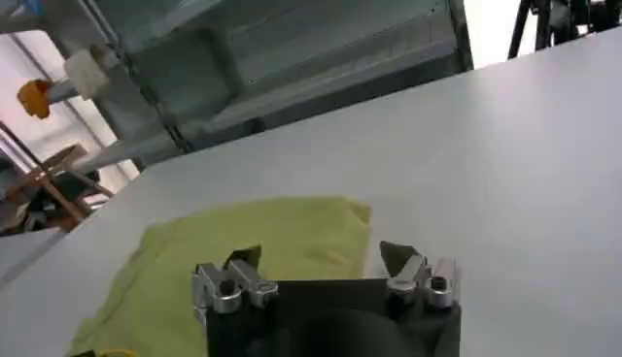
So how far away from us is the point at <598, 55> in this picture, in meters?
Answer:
about 0.343 meters
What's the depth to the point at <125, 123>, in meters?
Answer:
about 1.845 meters
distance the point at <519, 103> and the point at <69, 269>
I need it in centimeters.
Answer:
about 63.8 centimeters
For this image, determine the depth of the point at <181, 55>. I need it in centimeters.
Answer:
about 120.2 centimeters
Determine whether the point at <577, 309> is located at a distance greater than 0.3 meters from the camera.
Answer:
no
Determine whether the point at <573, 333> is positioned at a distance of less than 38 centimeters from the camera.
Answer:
yes
